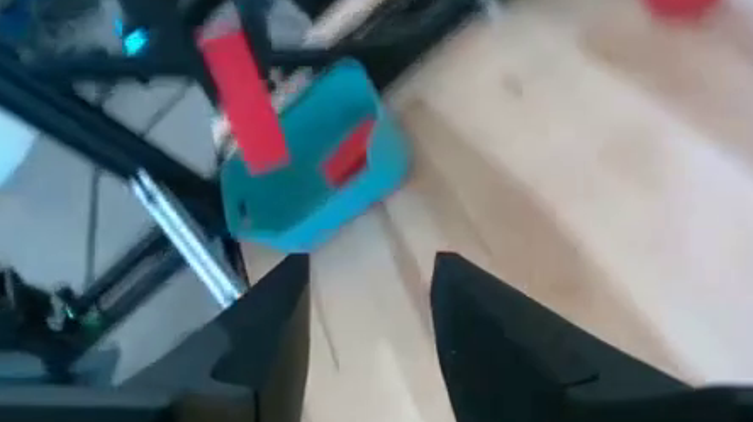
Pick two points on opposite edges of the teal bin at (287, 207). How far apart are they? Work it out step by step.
Real size ≈ 16.7 cm
Edges: (229, 226), (388, 110)
Size in pixels = √((388 − 229)² + (226 − 110)²) = 197 px
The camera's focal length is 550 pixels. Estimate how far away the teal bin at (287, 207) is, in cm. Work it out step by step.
Distance = focal length × real size ÷ size in pixels = 550 × 16.7 ÷ 197 = 46.6 cm
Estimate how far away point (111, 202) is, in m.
2.686
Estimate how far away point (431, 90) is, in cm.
46.5
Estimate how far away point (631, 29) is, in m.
0.363
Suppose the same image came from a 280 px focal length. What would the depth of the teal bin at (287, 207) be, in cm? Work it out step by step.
Distance = focal length × real size ÷ size in pixels = 280 × 16.7 ÷ 197 = 23.7 cm
